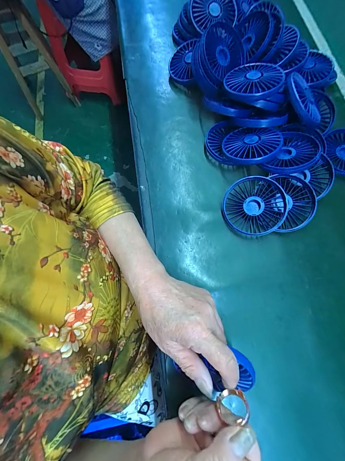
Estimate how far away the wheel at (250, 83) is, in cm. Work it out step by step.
Edge pixels: (224, 89), (284, 73)
True span ≈ 9.5 cm
Span in the image = √((284 - 224)² + (89 - 73)²) = 62 px
Focal length ≈ 200 px
Depth = focal length × true span / span in the image = 200 × 9.5 / 62 = 30.6 cm
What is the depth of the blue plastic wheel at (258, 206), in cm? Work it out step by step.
Edge pixels: (222, 206), (287, 206)
True span ≈ 9.9 cm
Span in the image = 287 - 222 = 65 px
Depth = focal length × true span / span in the image = 200 × 9.9 / 65 = 30.5 cm
